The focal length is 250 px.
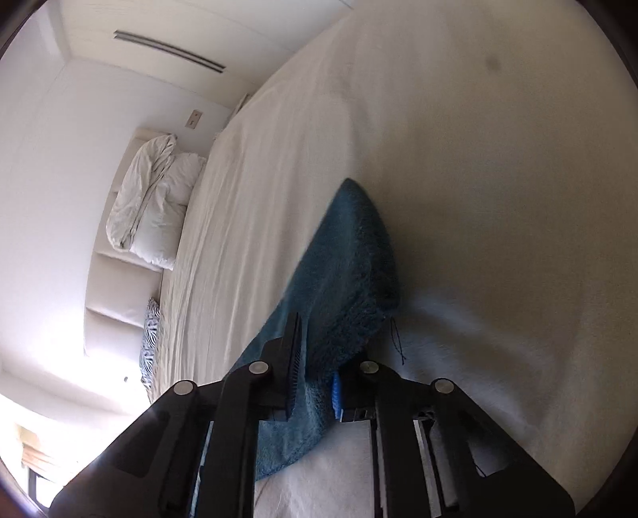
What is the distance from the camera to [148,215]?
96.2 centimetres

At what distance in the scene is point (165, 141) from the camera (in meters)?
0.933

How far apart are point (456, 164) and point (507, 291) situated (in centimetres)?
6.8

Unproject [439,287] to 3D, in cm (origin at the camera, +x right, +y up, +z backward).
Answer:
(5.8, -1.3, -10.4)

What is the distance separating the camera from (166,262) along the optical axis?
1076mm

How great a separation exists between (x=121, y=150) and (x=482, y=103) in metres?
2.108

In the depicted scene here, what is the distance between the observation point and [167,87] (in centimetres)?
141.4

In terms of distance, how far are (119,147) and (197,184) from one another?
42.88 inches

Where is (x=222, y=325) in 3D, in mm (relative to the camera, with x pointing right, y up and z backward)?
(-120, -87, -308)

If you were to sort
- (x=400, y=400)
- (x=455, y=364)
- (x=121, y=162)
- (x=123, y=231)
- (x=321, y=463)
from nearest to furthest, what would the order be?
(x=400, y=400) → (x=455, y=364) → (x=321, y=463) → (x=123, y=231) → (x=121, y=162)

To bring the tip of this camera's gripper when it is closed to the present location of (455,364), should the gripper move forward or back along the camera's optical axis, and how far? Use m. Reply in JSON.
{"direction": "back", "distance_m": 0.041}

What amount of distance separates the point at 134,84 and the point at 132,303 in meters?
1.756

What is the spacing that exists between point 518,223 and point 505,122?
0.055 m

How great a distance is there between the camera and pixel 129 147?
133.6cm

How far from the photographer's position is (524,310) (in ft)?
0.227

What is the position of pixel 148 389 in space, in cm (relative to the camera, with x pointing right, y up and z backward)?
(-115.5, -91.1, -128.7)

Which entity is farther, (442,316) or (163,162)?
(163,162)

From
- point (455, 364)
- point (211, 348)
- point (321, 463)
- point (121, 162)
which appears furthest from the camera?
point (121, 162)

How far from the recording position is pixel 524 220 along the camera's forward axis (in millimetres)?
75

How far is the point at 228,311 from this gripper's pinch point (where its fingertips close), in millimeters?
205

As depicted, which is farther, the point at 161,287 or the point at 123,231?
the point at 161,287

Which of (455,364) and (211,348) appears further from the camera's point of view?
(211,348)

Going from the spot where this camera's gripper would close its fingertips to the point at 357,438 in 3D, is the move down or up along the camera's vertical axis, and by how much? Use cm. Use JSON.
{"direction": "down", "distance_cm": 6.3}

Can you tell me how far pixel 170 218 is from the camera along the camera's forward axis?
1.026 meters

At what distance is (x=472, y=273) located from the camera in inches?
3.64

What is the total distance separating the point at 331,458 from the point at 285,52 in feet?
5.351

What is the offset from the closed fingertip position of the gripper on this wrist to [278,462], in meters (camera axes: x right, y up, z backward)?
(-0.027, -0.116, -0.011)
